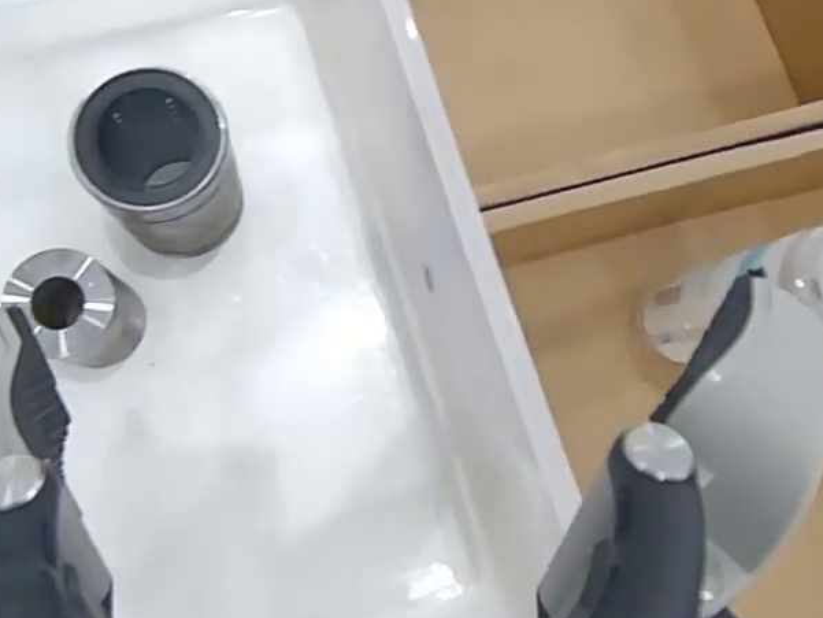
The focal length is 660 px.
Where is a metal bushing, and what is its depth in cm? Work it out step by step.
Location: (149, 145)
Opposite edges: (112, 213), (218, 106)
Span in the image = √((218 - 112)² + (213 - 106)²) = 151 px
Actual span ≈ 4.9 cm
Depth = focal length × actual span / span in the image = 660 × 4.9 / 151 = 21.4 cm
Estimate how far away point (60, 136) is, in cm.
28.0
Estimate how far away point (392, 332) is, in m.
0.276
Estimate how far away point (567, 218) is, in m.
0.230
